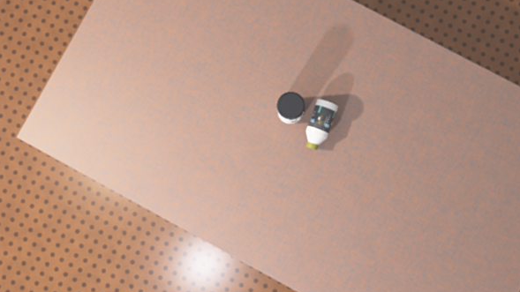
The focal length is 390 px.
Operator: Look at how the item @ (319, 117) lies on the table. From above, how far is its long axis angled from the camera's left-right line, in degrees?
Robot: 70
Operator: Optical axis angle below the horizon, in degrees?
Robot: 86
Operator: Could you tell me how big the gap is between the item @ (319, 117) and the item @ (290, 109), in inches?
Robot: 0.9
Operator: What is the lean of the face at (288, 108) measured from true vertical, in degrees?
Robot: 90
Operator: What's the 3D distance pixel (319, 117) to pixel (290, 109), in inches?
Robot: 3.9
